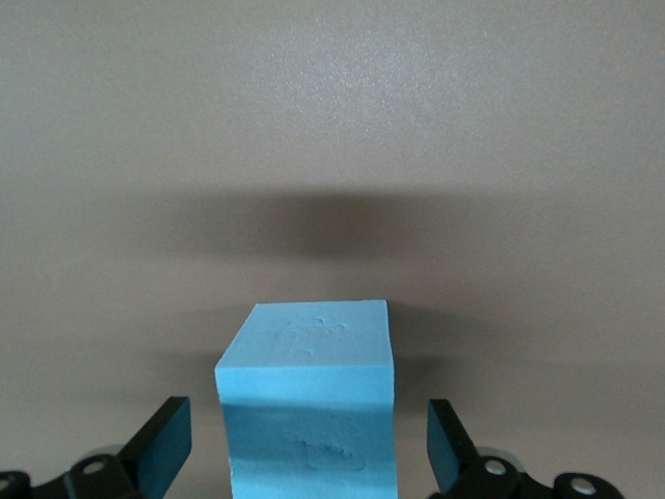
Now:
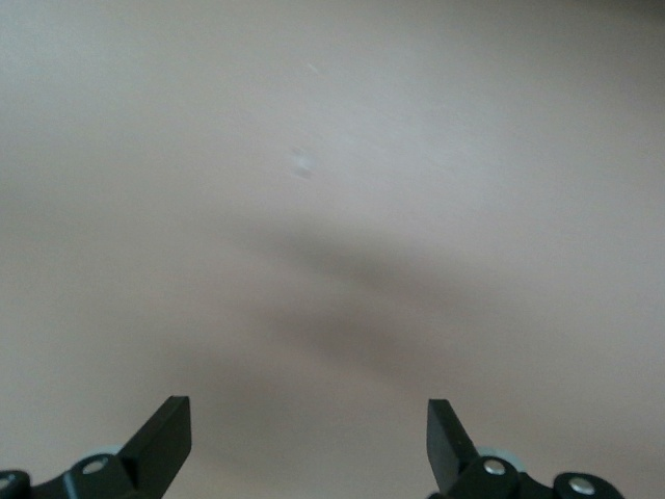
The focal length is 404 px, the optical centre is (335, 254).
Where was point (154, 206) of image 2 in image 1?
[74, 157]
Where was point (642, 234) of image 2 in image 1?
out of view
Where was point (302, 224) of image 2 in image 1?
[466, 85]
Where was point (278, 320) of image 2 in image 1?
[451, 342]
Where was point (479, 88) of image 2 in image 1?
out of view
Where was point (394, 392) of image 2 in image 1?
out of view
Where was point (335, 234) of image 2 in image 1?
[559, 87]
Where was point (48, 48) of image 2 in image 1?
out of view
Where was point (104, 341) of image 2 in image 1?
hidden
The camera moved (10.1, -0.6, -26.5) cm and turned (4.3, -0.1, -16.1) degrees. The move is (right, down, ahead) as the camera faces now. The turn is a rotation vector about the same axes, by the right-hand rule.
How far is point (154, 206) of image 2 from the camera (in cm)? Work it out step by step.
Match in image 1: (74, 157)
Lens distortion: small
With the camera's turn undone = (74, 157) rotated by (-4.3, 0.1, 16.1) degrees = (113, 122)
Parallax in y = 122 - 206 = -84 px
Pixels from centre = 122 - 254 = -132 px
Depth = (focal length · move down - pixels from centre · move ahead) / parallax = (404 · (-0.6) - (-132) · (-26.5)) / (-84) = (-242.4 - 3498) / (-84) = -3740.4 / (-84) = 44.5 cm
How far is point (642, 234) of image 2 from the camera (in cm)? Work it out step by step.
Match in image 1: out of view, so can't triangulate
Depth by eye ≈ 38.9 cm
